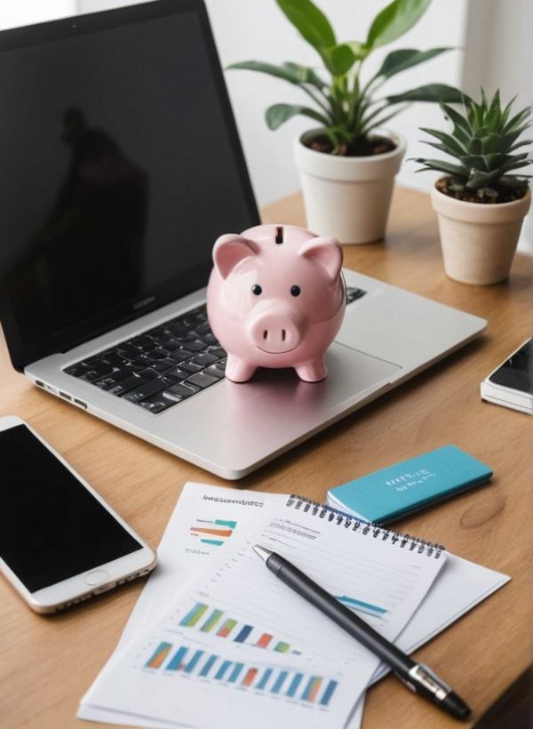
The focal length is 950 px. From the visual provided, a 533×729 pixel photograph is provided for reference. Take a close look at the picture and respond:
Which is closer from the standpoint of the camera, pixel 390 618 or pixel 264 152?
pixel 390 618

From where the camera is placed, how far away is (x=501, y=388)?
3.01ft

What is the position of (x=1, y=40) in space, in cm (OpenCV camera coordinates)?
(-26, -31, 92)

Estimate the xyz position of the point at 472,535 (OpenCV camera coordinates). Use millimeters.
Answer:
(164, 136, 754)

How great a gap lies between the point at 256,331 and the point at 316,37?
19.7 inches

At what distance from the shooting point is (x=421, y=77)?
1.63 metres

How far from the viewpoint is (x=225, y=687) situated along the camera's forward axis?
1.99 ft

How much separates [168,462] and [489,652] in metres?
0.33

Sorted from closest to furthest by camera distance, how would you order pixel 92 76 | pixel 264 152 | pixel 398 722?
pixel 398 722
pixel 92 76
pixel 264 152

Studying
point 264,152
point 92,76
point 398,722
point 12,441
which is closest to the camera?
point 398,722

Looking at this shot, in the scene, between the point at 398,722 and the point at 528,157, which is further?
the point at 528,157

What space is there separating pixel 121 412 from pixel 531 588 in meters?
0.39

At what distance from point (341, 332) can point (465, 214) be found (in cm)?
23

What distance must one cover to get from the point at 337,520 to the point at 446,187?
21.3 inches

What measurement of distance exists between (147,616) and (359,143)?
77cm

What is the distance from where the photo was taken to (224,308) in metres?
0.86

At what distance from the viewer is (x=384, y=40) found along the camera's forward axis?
3.83 ft

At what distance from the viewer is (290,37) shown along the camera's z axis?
73.8 inches

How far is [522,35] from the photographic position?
1502 mm

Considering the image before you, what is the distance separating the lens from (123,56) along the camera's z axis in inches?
40.3

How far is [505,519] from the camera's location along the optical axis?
2.54ft

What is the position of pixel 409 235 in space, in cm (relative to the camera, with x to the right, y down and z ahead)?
(20, -18, 130)

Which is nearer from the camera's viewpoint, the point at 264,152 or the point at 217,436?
the point at 217,436
